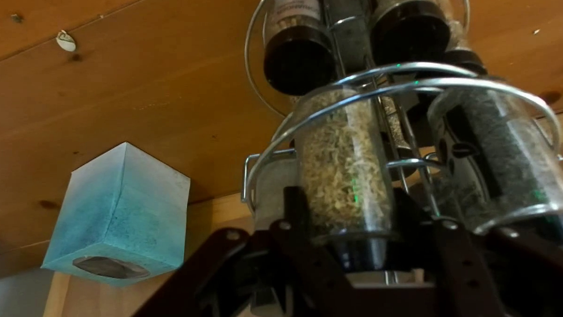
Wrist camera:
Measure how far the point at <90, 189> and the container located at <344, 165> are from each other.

about 378 millimeters

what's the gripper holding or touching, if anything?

A clear jar of dried tan flakes

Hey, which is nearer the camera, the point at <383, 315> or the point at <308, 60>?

the point at <383, 315>

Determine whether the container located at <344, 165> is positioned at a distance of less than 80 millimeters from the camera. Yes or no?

no

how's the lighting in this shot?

It's fairly dim, with dark shadows around the gripper and some bright glints on the metal wire.

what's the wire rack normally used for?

It's for storing jars, such as spice jars, upright and within easy reach.

